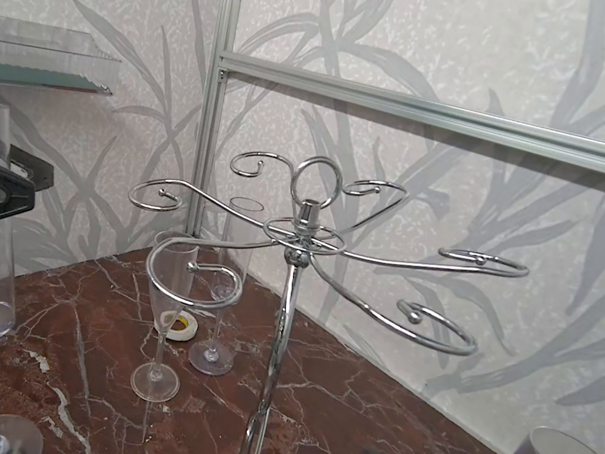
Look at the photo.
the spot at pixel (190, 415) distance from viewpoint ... 53 centimeters.
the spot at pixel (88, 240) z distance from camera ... 81 centimeters.
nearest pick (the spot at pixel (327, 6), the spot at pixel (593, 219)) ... The spot at pixel (593, 219).
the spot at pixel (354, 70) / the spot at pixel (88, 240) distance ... 61 centimeters.
